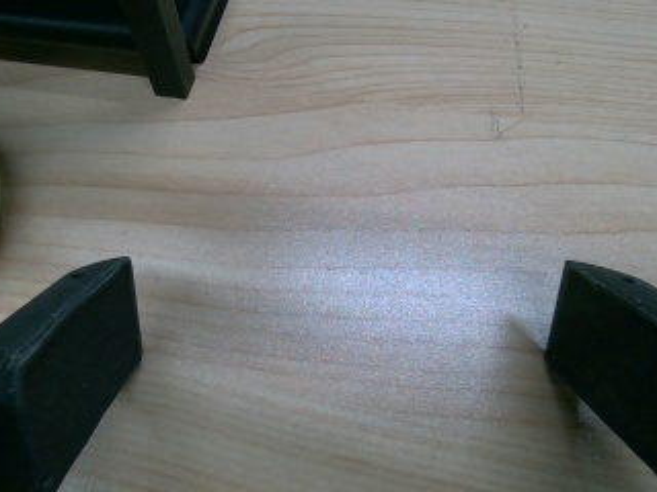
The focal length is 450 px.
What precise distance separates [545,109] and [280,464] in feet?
0.518

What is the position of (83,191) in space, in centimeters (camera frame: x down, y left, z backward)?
(-2.0, 9.2, -16.2)

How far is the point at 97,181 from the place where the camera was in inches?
6.42

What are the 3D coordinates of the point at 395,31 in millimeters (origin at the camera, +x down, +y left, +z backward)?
(-93, -29, -195)

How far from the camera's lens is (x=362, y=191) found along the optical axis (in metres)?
0.161

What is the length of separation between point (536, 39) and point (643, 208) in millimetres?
84

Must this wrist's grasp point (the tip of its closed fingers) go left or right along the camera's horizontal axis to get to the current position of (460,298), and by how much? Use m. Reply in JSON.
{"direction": "right", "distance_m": 0.041}

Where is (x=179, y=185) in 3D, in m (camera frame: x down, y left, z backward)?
(-0.022, 0.055, -0.162)

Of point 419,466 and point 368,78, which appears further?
point 368,78

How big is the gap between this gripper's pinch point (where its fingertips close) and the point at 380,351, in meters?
0.042

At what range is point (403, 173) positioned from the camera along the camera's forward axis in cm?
16.4

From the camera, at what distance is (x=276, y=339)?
14.3 centimetres

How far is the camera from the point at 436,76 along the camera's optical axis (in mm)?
183

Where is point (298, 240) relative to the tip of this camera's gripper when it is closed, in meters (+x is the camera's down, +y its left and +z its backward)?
(-0.008, 0.013, -0.041)

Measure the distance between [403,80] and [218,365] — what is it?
5.15 inches

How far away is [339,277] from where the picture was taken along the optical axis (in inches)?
5.92

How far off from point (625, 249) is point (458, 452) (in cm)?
8.9

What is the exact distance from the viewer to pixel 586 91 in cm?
17.9

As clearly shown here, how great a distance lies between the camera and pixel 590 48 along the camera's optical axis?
190 mm

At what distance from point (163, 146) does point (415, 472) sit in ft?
0.468

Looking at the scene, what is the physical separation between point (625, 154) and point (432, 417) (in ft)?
0.384

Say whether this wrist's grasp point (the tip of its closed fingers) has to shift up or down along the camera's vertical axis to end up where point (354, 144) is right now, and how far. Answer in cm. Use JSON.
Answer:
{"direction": "up", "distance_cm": 4.5}

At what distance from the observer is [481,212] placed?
157mm

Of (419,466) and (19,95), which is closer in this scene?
(419,466)
